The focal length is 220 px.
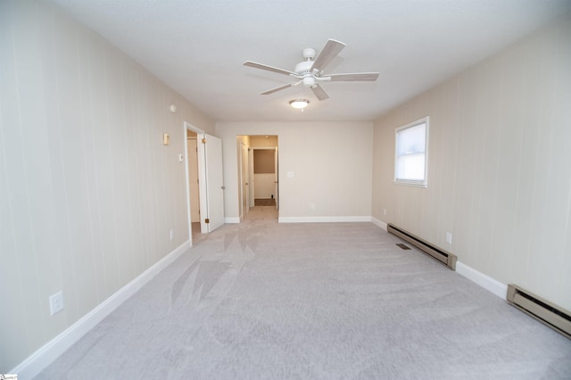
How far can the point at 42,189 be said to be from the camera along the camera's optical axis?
1407 millimetres

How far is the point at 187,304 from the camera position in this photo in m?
2.06

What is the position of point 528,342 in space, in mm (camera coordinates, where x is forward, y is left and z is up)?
(1568, -1746, -1099)

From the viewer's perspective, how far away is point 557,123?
1731 millimetres

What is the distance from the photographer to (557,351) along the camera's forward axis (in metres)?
1.49

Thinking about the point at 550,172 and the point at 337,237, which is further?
the point at 337,237

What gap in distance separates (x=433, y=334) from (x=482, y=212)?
1507 mm

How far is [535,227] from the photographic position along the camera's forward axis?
1.88 meters

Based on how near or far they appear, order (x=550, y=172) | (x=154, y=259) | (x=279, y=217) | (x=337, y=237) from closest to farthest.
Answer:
(x=550, y=172) → (x=154, y=259) → (x=337, y=237) → (x=279, y=217)

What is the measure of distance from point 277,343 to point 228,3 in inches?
95.8

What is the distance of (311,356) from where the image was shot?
147 cm

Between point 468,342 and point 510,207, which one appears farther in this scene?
point 510,207

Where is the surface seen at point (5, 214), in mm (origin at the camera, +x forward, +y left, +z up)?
(1218, 1560, -137)

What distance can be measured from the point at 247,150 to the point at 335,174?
9.70 feet

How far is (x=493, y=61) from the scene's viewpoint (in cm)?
223

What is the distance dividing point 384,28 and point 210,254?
133 inches

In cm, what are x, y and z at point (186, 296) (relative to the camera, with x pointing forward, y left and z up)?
(220, 100, -107)

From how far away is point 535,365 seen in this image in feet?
4.55

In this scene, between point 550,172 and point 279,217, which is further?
point 279,217

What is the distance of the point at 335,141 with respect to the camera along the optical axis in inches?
206

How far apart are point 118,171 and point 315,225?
3902mm

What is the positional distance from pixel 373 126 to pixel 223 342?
5152mm

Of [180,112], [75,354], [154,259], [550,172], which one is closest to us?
[75,354]
